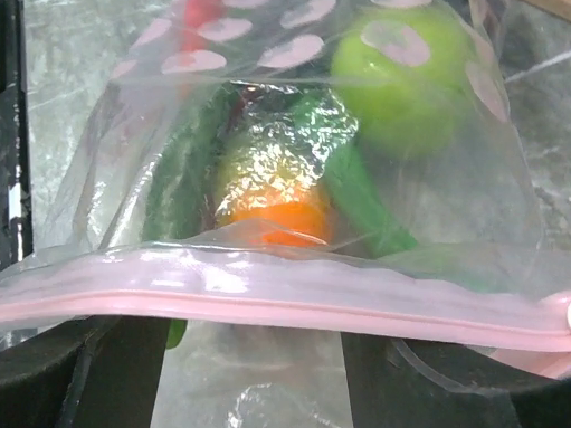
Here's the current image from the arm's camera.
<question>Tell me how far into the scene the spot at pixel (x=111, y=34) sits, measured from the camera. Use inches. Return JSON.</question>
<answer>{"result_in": 16.1}</answer>
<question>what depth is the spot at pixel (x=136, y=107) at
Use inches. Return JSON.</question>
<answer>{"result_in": 8.7}</answer>
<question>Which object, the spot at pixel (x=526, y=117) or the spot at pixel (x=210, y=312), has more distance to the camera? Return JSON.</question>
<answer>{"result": "spot at pixel (x=526, y=117)"}</answer>
